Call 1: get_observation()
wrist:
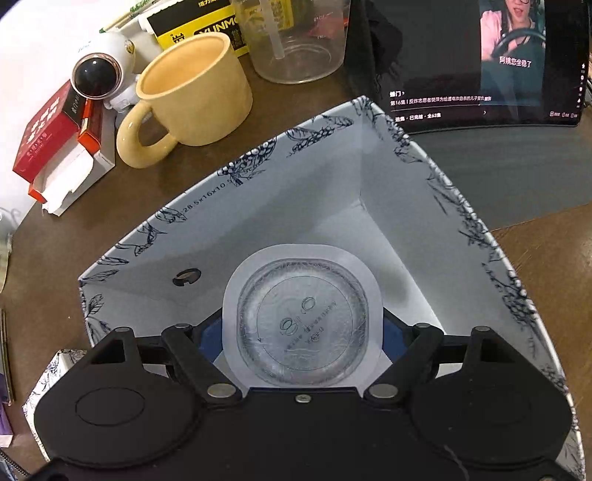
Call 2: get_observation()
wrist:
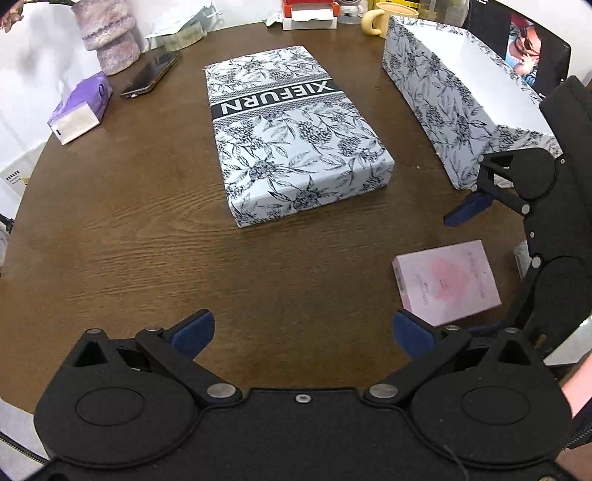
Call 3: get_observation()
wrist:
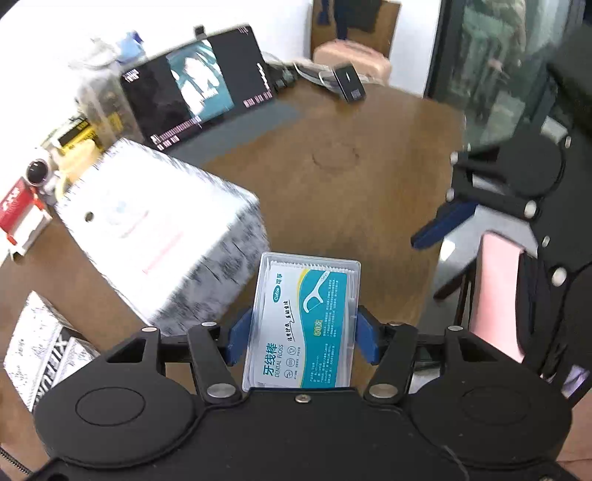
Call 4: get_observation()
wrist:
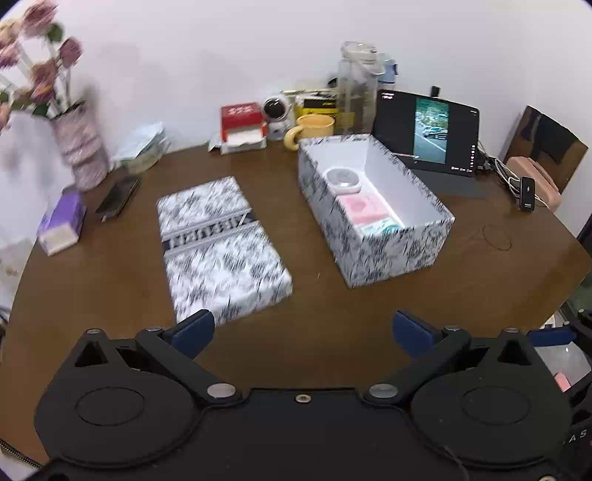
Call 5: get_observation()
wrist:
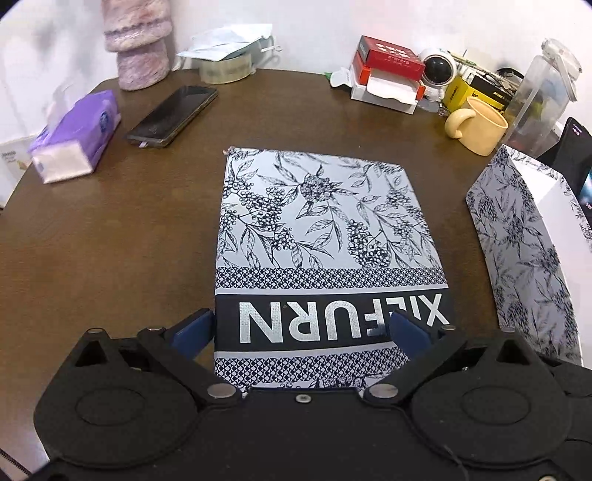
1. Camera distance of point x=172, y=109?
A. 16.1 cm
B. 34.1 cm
B. 34.1 cm
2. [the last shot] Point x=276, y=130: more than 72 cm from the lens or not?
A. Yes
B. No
B. No
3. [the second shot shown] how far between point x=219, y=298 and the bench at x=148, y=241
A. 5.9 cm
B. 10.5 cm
B. 10.5 cm
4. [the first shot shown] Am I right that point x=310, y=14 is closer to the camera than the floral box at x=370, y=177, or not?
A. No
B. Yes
A. No
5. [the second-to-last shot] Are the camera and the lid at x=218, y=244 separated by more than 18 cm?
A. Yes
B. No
A. Yes
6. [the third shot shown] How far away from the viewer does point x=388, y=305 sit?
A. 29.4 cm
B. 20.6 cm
A. 29.4 cm
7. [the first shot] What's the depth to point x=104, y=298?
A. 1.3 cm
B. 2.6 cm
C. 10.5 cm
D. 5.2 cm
C. 10.5 cm
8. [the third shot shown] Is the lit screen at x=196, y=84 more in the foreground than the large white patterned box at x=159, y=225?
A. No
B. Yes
A. No
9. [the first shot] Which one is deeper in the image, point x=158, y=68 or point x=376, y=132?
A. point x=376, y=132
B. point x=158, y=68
B. point x=158, y=68
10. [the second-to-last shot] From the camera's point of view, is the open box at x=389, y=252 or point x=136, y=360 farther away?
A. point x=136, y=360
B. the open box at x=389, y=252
B. the open box at x=389, y=252
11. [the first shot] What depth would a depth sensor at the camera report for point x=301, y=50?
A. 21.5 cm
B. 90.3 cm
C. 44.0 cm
A. 21.5 cm
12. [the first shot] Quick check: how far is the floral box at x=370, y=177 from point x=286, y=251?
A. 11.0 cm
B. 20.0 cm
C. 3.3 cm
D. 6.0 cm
D. 6.0 cm
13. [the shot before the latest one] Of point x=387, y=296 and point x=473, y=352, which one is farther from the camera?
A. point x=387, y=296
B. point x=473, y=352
A. point x=387, y=296
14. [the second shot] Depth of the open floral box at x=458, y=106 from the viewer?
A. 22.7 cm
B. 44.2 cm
A. 22.7 cm
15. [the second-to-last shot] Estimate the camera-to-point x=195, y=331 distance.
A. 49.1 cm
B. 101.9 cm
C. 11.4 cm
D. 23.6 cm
C. 11.4 cm
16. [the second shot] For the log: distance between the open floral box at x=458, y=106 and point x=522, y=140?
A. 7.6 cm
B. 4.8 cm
A. 7.6 cm
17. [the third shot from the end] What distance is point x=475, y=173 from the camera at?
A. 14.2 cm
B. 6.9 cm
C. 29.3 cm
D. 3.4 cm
A. 14.2 cm
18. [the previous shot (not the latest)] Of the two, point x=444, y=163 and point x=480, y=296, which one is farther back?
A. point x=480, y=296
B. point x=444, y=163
B. point x=444, y=163
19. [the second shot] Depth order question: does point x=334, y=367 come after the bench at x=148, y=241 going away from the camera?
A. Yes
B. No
B. No
